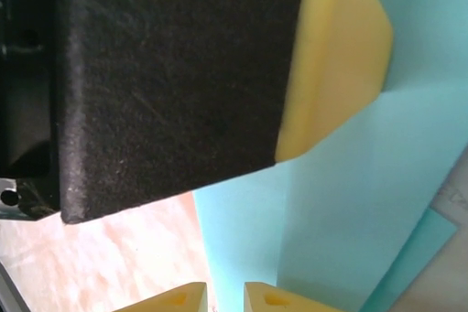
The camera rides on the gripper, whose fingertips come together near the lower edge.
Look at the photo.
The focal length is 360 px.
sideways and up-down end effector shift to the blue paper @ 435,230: 0.046m to the right; 0.025m up
